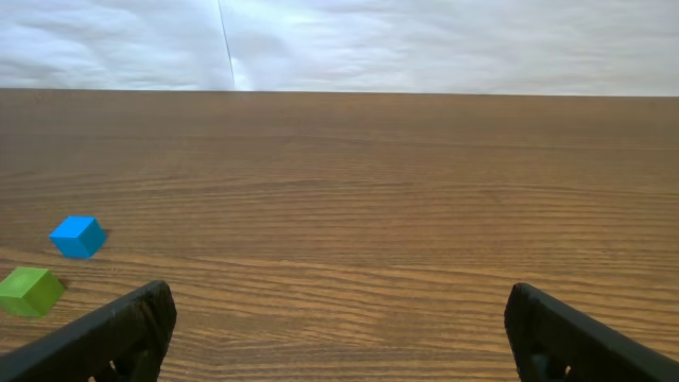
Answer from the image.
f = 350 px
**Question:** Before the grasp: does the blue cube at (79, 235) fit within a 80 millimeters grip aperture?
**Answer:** Yes

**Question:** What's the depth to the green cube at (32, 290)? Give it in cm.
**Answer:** 25.2 centimeters or so.

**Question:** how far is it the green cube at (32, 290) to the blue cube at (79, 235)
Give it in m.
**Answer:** I'd say 0.059 meters.

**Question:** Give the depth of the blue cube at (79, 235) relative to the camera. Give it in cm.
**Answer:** Maybe 30.0 centimeters.

